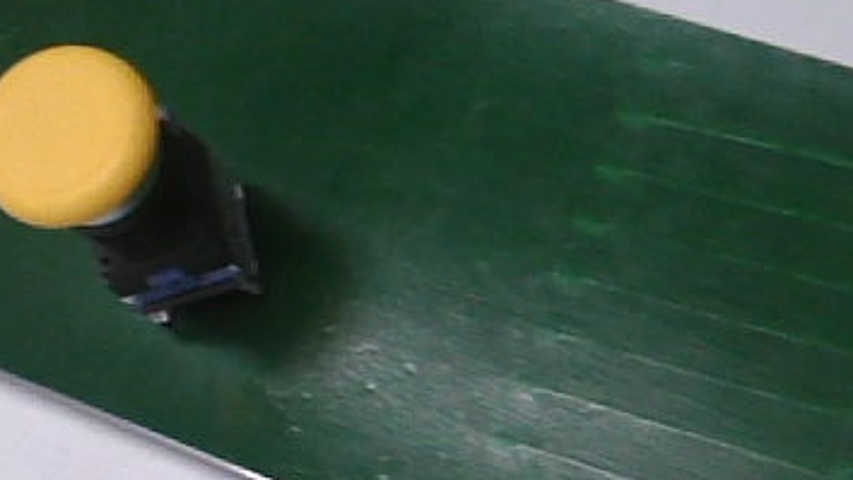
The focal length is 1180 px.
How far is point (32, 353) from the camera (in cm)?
30.8
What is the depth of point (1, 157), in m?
0.23
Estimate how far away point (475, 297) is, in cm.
29.1
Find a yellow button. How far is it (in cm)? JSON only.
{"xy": [66, 124], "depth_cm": 23.4}
